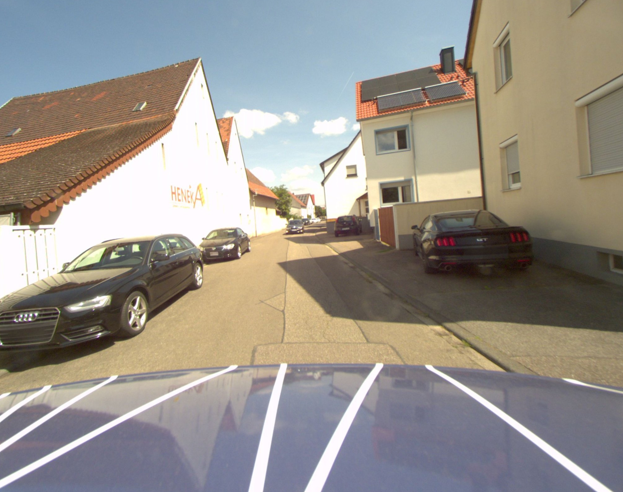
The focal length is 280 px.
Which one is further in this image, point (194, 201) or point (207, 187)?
point (207, 187)

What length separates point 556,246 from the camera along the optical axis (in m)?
6.50

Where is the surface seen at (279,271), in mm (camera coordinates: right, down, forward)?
(-1040, 773, 8853)

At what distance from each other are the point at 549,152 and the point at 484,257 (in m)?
2.87

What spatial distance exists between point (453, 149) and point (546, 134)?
880 cm

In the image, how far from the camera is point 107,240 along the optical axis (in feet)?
21.6

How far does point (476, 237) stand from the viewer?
5698mm

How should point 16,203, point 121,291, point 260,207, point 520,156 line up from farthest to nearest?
point 260,207 → point 520,156 → point 16,203 → point 121,291

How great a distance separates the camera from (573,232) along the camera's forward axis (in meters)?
5.91

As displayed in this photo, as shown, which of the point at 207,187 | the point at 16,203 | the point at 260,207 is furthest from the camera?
the point at 260,207

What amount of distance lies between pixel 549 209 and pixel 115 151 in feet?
35.2

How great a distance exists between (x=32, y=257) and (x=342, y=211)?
25153 millimetres

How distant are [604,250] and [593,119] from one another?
221 centimetres

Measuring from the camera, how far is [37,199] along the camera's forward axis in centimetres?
478

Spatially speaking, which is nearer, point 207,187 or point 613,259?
point 613,259

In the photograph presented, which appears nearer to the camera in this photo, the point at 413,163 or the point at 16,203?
the point at 16,203

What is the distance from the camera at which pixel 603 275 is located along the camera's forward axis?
5.38 metres

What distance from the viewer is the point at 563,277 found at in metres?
6.03

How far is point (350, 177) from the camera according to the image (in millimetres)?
27817

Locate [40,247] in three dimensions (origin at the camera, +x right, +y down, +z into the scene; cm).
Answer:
(-520, 3, 494)

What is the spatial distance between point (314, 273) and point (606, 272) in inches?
227

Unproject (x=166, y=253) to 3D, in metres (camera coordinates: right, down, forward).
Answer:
(-3.00, 0.16, 5.58)

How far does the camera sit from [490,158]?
939cm
